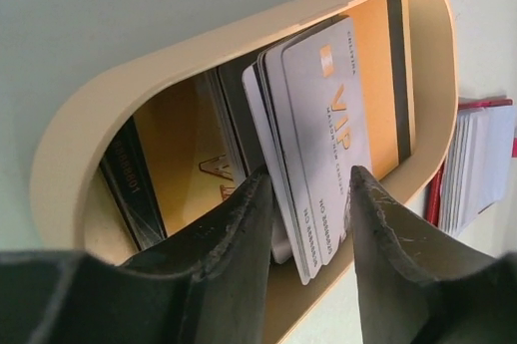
In this image, the beige tray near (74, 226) sits on the gripper's left.
The camera is separated from the beige tray by 92 millimeters.
